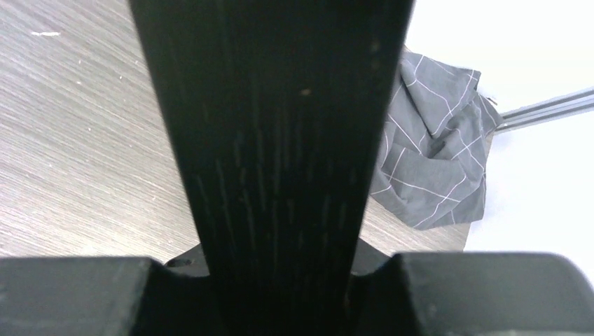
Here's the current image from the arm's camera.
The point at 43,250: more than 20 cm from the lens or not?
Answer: yes
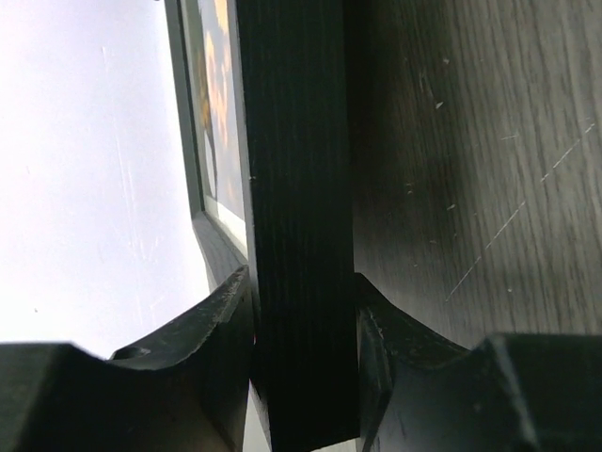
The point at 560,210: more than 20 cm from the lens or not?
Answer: no
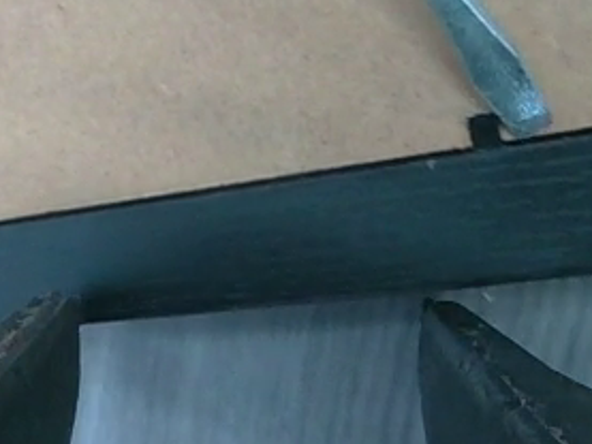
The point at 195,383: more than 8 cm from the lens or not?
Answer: yes
